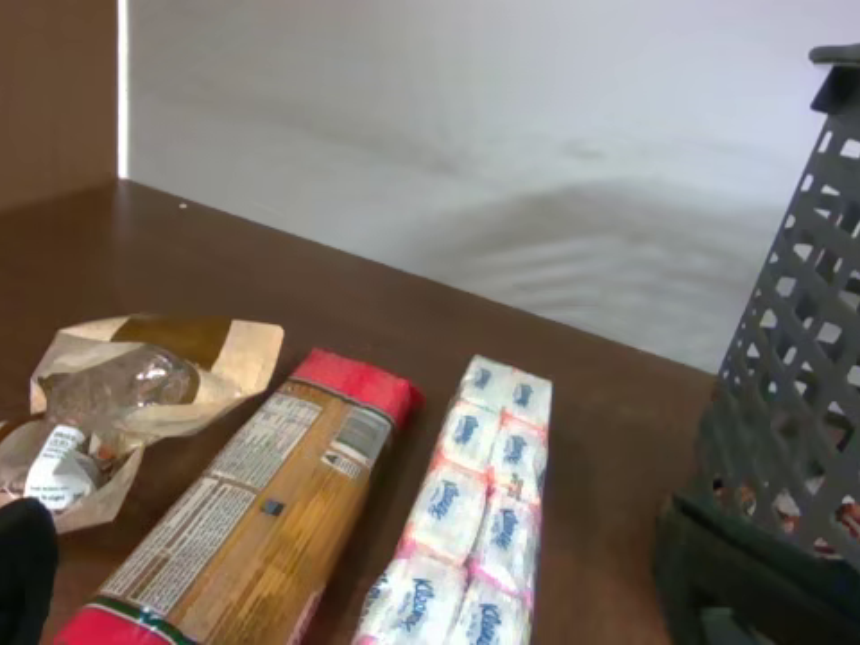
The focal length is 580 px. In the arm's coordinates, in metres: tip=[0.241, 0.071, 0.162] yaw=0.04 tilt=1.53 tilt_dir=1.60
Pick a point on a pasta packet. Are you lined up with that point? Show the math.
Pasta packet: pixel (244, 520)
Going straight down, the gripper lands: below the picture
Error right in the picture: about -0.030 m
Error up in the picture: about 0.125 m
Picture right, in the arm's axes = (cos(yaw), sin(yaw)) = (cos(0.04), sin(0.04)) = (0.999, 0.040)
Picture up, in the arm's axes = (-sin(yaw), cos(yaw)) = (-0.040, 0.999)
Move = error right * picture right + error up * picture up = -0.030 * (0.999, 0.040) + 0.125 * (-0.040, 0.999) = (-0.035, 0.124) m
Goal = tip + move = (0.241, 0.071) + (-0.035, 0.124) = (0.206, 0.195) m
Distance to move = sqrt((-0.035)^2 + 0.124^2) = 0.129 m
Lined up (within 0.02 m)? 0.129 >= 0.02, so no
